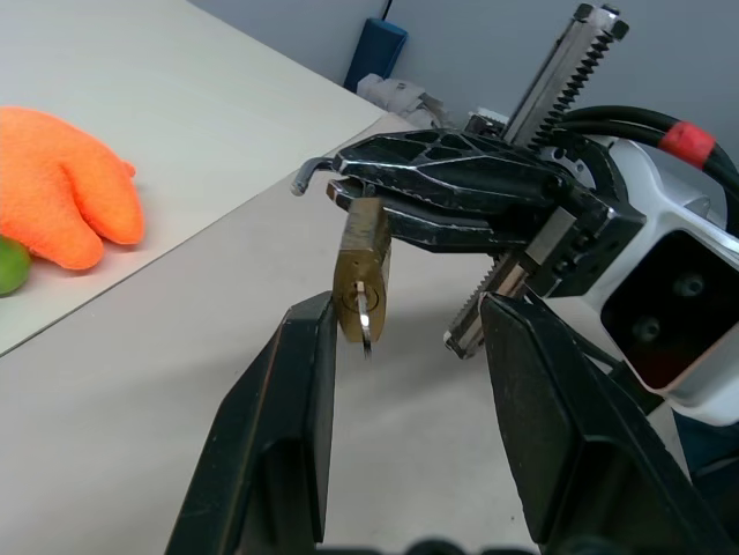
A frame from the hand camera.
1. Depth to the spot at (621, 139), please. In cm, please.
15.7 cm.
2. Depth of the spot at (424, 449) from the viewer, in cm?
24.5 cm.
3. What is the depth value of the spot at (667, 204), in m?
0.140 m.
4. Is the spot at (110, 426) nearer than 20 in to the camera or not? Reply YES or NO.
YES.
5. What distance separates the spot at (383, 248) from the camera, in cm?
10.1 cm.
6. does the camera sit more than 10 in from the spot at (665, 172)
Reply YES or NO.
NO.
